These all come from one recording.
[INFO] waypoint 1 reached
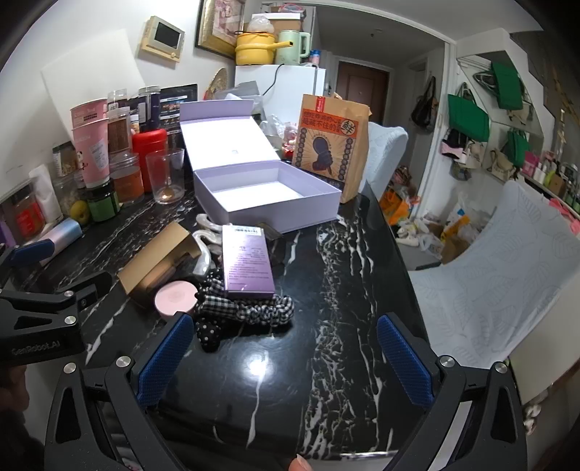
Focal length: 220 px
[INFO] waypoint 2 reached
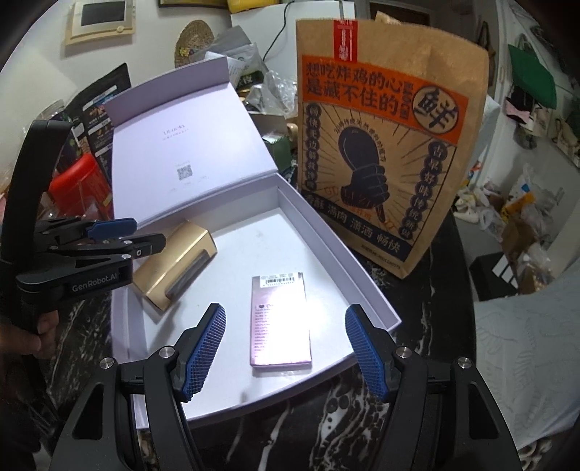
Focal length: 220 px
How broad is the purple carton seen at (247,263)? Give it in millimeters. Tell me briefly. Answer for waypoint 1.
The purple carton seen at (247,263): about 50 millimeters.
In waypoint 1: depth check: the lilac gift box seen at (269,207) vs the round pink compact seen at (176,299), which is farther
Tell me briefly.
The lilac gift box is the farther one.
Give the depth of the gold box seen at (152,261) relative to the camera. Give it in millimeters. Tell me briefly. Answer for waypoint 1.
211 millimeters.
